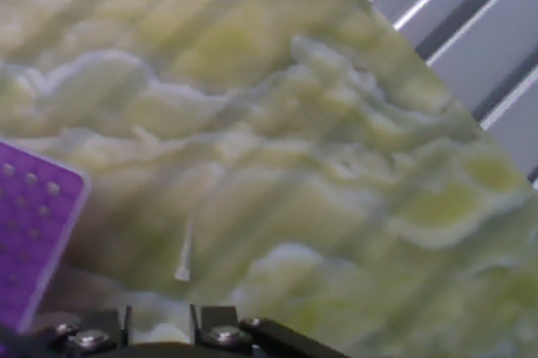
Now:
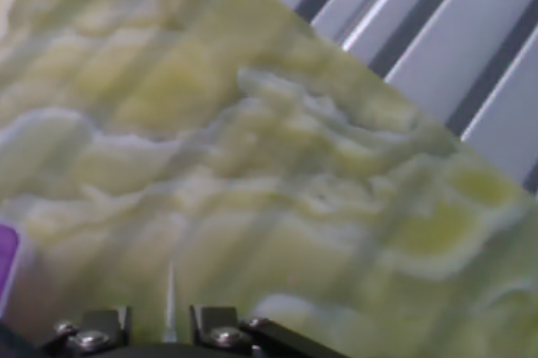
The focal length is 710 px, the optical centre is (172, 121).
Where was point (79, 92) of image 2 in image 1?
[142, 38]
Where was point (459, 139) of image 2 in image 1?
[481, 128]
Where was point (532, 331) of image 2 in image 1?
[503, 304]
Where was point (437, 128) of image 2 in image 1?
[465, 115]
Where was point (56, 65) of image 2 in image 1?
[123, 8]
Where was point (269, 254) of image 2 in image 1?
[291, 210]
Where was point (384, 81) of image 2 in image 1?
[426, 64]
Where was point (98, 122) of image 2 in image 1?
[156, 69]
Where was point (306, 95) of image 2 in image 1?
[351, 69]
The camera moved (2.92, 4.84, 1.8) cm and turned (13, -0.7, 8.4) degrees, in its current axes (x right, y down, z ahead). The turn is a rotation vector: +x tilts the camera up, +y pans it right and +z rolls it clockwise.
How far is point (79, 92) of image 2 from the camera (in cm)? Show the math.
Match in image 1: (142, 38)
Lens distortion: small
Corrected for the turn = (142, 38) rotated by (-13, 0.7, -8.4) degrees = (151, 204)
Disparity in y = 204 - 92 = 112 px
Pixels from centre = 204 - 121 = 83 px
Depth = (focal length * move down - pixels from centre * move ahead) / disparity = (710 * 4.84 - 83 * 1.8) / 112 = (3436.4 - 149.4) / 112 = 3287 / 112 = 29.3 cm
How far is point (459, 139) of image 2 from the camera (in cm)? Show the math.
Match in image 1: (481, 128)
Lens distortion: small
Corrected for the turn = (481, 128) rotated by (-13, 0.7, -8.4) degrees = (508, 244)
Disparity in y = 244 - 139 = 105 px
Pixels from centre = 244 - 121 = 123 px
Depth = (focal length * move down - pixels from centre * move ahead) / disparity = (710 * 4.84 - 123 * 1.8) / 105 = (3436.4 - 221.4) / 105 = 3215 / 105 = 30.6 cm
